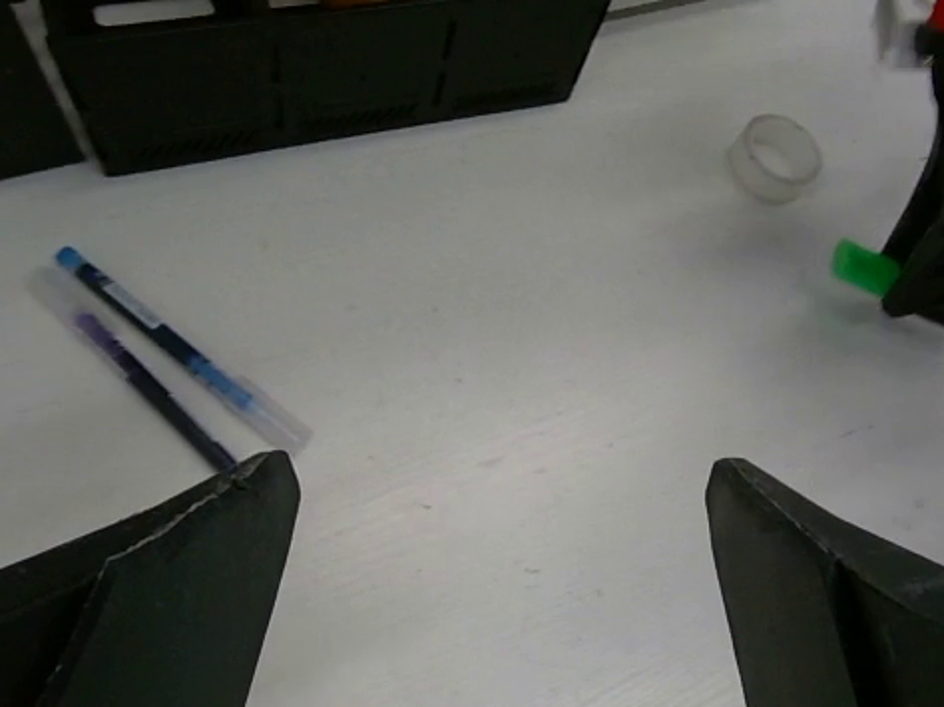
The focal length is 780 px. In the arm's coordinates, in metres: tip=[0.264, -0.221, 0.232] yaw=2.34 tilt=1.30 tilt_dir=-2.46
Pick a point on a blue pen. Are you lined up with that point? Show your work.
Blue pen: pixel (166, 337)
Where the gripper would land if lowered straight down: (370, 610)
Offset right in the picture ≈ -0.102 m
Offset up in the picture ≈ 0.112 m
Picture right, in the arm's axes = (cos(yaw), sin(yaw)) = (cos(2.34), sin(2.34)) = (-0.696, 0.718)
Picture up, in the arm's axes = (-sin(yaw), cos(yaw)) = (-0.718, -0.696)
Move = offset right × picture right + offset up × picture up = -0.102 × (-0.696, 0.718) + 0.112 × (-0.718, -0.696) = (-0.009, -0.151) m
New position = tip + move = (0.264, -0.221) + (-0.009, -0.151) = (0.255, -0.372) m
Distance to move = √((-0.009)² + (-0.151)²) = 0.151 m
Lined up (within 0.02 m)? 0.151 ≥ 0.02, so no
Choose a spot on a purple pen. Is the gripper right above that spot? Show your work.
Purple pen: pixel (154, 389)
Where the gripper would land if lowered straight down: (370, 610)
Offset right in the picture ≈ -0.103 m
Offset up in the picture ≈ 0.088 m
Picture right, in the arm's axes = (cos(yaw), sin(yaw)) = (cos(2.34), sin(2.34)) = (-0.696, 0.718)
Picture up, in the arm's axes = (-sin(yaw), cos(yaw)) = (-0.718, -0.696)
Move = offset right × picture right + offset up × picture up = -0.103 × (-0.696, 0.718) + 0.088 × (-0.718, -0.696) = (0.009, -0.135) m
New position = tip + move = (0.264, -0.221) + (0.009, -0.135) = (0.273, -0.356) m
Distance to move = √(0.009² + (-0.135)²) = 0.135 m
Lined up (within 0.02 m)? 0.135 ≥ 0.02, so no
